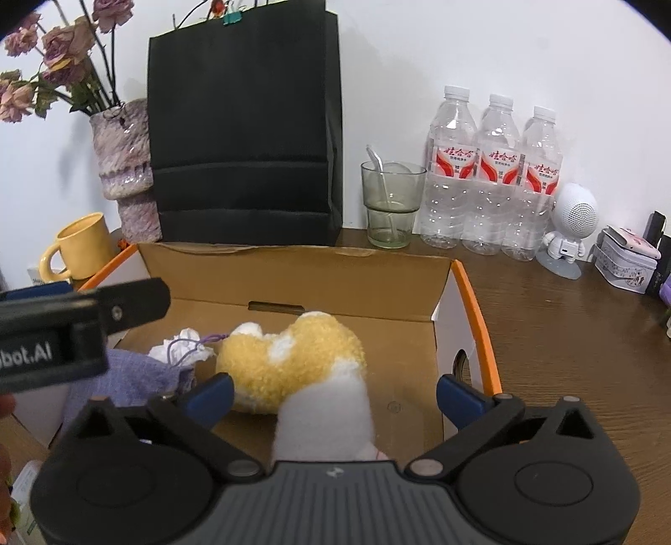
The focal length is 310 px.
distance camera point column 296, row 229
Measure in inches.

Approximately 14.9 in.

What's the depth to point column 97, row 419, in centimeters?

Approximately 6.5 cm.

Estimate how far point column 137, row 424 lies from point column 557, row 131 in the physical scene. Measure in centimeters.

Approximately 54.1 cm.

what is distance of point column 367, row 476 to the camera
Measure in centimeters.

Approximately 5.4 cm.

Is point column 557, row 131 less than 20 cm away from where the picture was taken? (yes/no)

No.

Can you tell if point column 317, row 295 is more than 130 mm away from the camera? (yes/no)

Yes.

